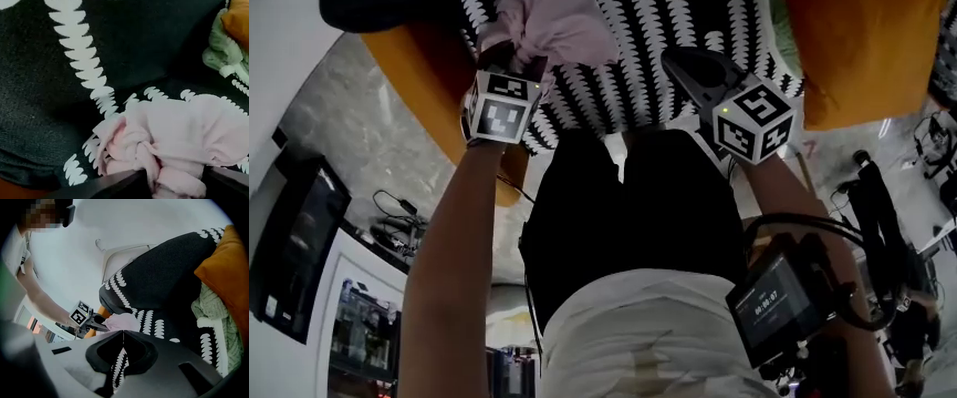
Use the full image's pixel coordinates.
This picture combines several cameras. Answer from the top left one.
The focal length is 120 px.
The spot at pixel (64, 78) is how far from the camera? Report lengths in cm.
17.5 cm
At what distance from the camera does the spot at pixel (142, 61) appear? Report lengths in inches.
9.9 in
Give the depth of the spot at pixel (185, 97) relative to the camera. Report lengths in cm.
28.8 cm
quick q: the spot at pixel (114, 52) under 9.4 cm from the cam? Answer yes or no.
No
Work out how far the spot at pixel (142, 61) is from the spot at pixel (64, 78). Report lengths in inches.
6.0 in
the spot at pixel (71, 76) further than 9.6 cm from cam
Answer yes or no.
Yes
